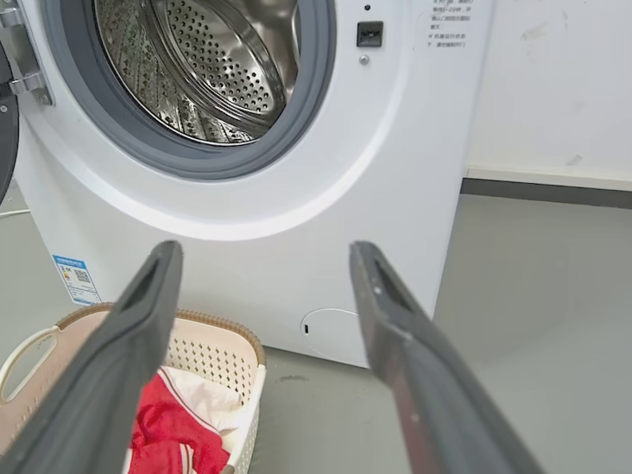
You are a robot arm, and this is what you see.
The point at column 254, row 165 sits 49.9 centimetres from the camera.
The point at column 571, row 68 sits 88.7 centimetres from the camera.
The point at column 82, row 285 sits 69.5 centimetres from the camera.
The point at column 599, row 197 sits 101.9 centimetres from the camera.
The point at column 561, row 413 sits 62.3 centimetres from the camera.
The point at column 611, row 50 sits 85.5 centimetres from the camera.
